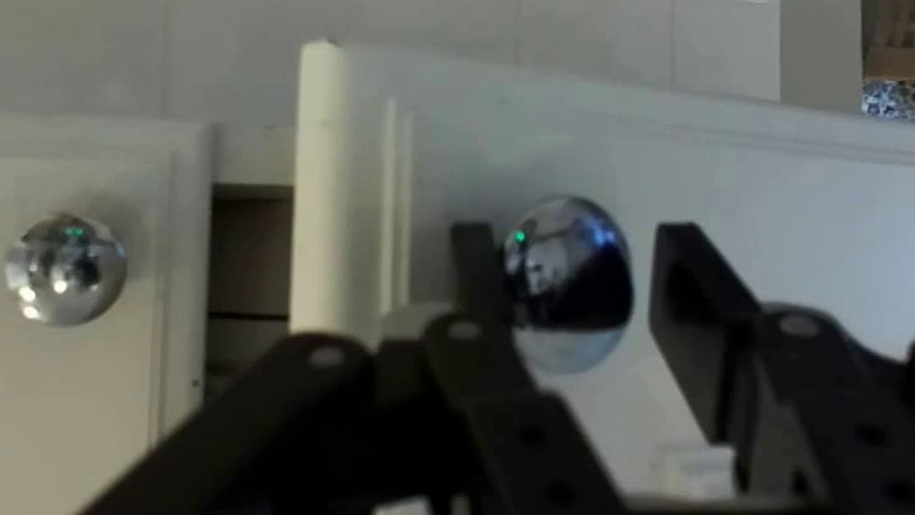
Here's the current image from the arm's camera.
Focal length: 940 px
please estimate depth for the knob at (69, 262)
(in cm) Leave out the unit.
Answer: 26.0
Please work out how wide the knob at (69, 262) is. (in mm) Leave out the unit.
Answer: 31
